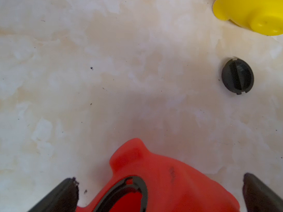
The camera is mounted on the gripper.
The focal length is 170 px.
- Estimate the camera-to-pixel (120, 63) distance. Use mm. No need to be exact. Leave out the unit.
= 173
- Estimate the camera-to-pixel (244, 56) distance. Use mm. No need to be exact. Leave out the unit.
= 190
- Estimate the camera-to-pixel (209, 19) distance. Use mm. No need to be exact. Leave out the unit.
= 192
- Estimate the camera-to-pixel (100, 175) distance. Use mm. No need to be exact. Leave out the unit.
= 159
